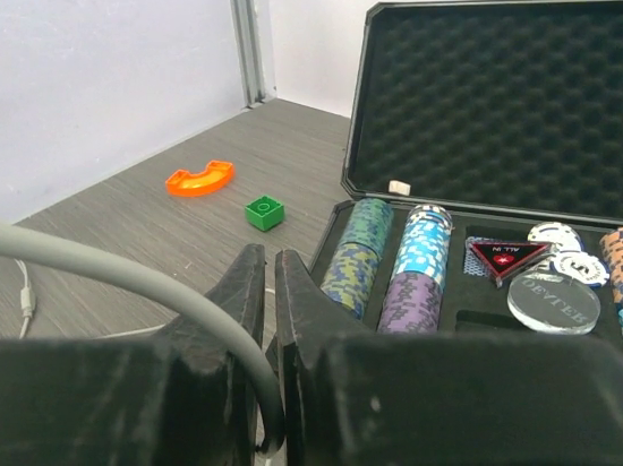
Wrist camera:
**How far away is the black case @ (552, 109) from the hand's fingertips in cm?**
Approximately 42.0 cm

**I want to know the distance between the gripper fingertips and the green block @ (264, 210). I need it in cm.**
Approximately 39.1 cm

